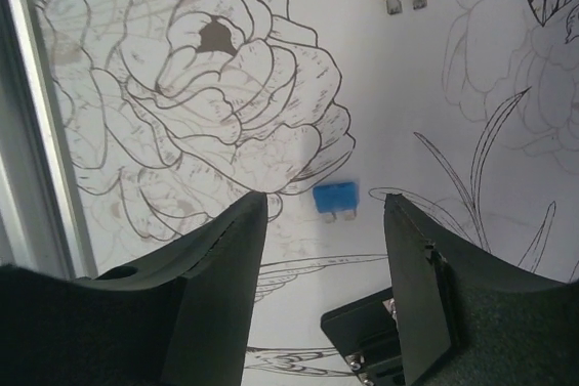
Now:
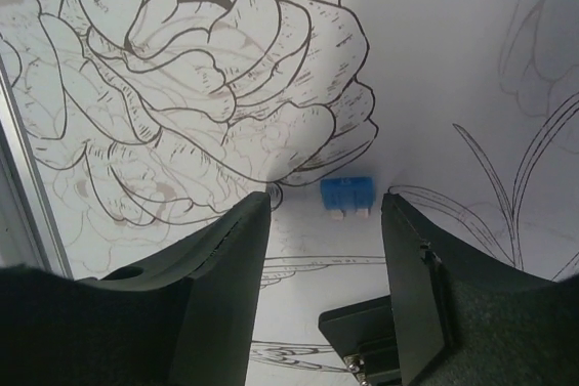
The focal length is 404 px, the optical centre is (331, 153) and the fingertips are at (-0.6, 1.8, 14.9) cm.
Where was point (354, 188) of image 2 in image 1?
[341, 192]
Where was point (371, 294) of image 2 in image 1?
[366, 291]
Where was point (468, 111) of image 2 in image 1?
[425, 121]
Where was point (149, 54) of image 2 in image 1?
[173, 94]
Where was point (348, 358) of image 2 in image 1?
[350, 357]
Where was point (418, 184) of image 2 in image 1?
[393, 186]
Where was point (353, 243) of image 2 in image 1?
[344, 243]
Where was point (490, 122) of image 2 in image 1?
[443, 129]
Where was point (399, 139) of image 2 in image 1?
[373, 148]
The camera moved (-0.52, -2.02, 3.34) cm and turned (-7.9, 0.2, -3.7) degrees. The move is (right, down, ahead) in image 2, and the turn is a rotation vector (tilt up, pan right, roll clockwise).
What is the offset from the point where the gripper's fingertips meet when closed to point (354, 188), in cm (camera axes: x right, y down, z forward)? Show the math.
In image 1: (341, 192)
Lens distortion: small
Corrected for the turn = (341, 192) rotated by (7.9, -0.2, 3.7) degrees = (339, 137)
Shift in y = 137 - 188 = -51 px
Pixels from centre = 137 - 153 = -16 px
Depth = (focal length * move down - pixels from centre * move ahead) / shift = (404 * (-2.02) - (-16) * 3.34) / (-51) = (-816.08 - (-53.44)) / (-51) = -762.64 / (-51) = 15.0 cm
Right of the camera = (x - centre x) * depth / focal length = (354 - 331) * 15.0 / 404 = 0.9 cm
Down from the camera = (y - centre y) * depth / focal length = (188 - 153) * 15.0 / 404 = 1.3 cm
Offset = (right, down, depth) - fingertips = (0.9, 1.3, 15.0) - (-0.6, 1.8, 14.9) = (1.5, -0.5, 0.1) cm
Is that point where the fingertips would close? yes
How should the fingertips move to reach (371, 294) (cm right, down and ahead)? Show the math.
In image 1: (366, 291)
Lens distortion: small
Corrected for the turn = (366, 291) rotated by (7.9, -0.2, 3.7) degrees = (356, 233)
Shift in y = 233 - 294 = -61 px
Pixels from centre = 233 - 153 = 80 px
Depth = (focal length * move down - pixels from centre * move ahead) / shift = (404 * (-2.02) - 80 * 3.34) / (-61) = (-816.08 - 267.2) / (-61) = -1083.28 / (-61) = 17.8 cm
Right of the camera = (x - centre x) * depth / focal length = (371 - 331) * 17.8 / 404 = 1.8 cm
Down from the camera = (y - centre y) * depth / focal length = (294 - 153) * 17.8 / 404 = 6.2 cm
Offset = (right, down, depth) - fingertips = (1.8, 6.2, 17.8) - (-0.6, 1.8, 14.9) = (2.4, 4.4, 2.9) cm
Is that point where the fingertips would close? no
